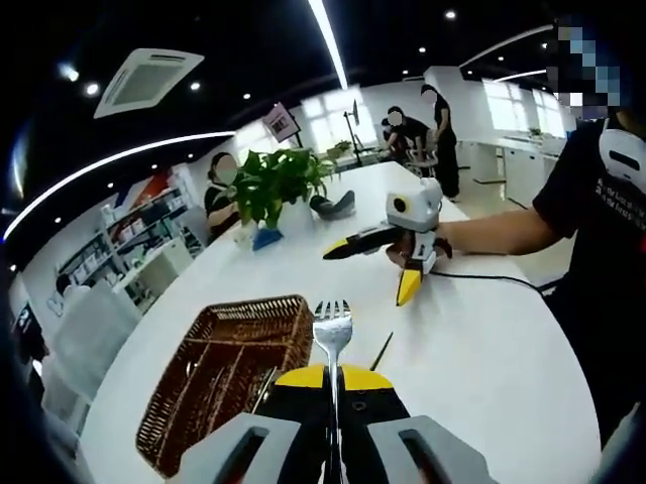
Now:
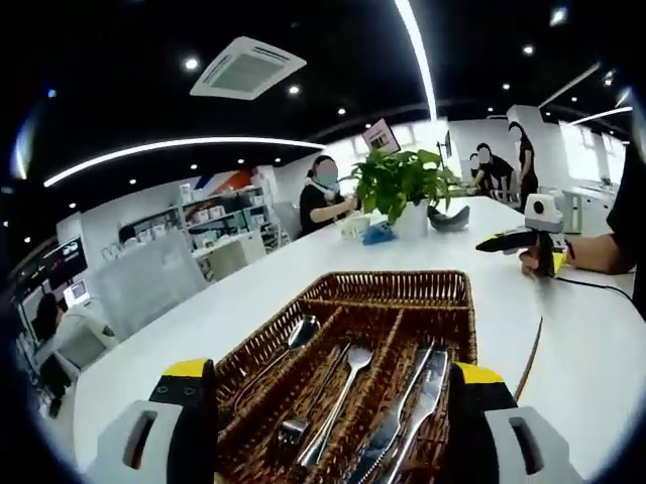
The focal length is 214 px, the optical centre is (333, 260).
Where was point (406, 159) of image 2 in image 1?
[277, 161]
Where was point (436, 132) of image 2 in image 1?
[347, 100]
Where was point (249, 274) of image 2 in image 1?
[164, 304]
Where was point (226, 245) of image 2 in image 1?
[153, 260]
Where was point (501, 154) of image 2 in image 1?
[415, 115]
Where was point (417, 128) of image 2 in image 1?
[328, 98]
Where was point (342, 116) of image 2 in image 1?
[249, 100]
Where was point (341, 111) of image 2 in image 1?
[247, 96]
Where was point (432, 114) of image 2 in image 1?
[343, 83]
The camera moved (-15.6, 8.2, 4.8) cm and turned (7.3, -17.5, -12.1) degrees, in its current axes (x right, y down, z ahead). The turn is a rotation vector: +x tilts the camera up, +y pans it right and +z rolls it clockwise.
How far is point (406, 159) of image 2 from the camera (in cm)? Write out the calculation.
Match in image 1: (277, 161)
Lens distortion: too large to triangulate
Depth by eye ≈ 58.2 cm
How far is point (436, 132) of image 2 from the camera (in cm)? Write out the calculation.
Match in image 1: (347, 100)
Lens distortion: too large to triangulate
Depth by eye ≈ 363.2 cm
